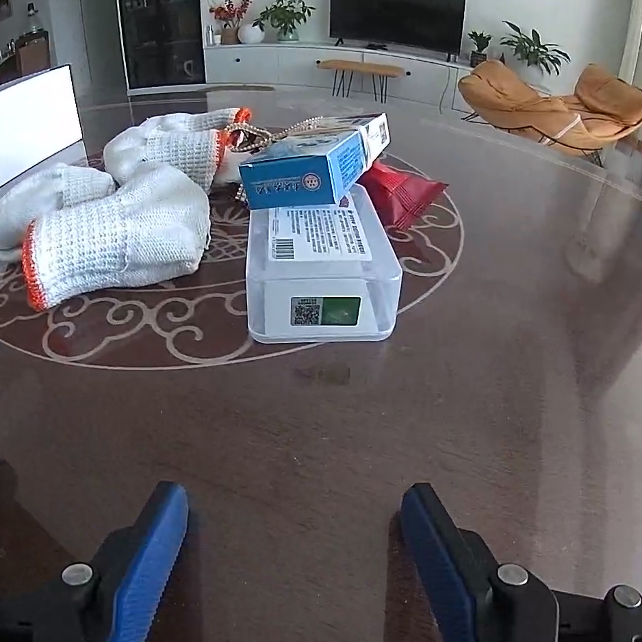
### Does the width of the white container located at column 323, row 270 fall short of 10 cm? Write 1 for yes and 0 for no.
1

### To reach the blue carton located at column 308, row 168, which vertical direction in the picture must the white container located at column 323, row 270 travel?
up

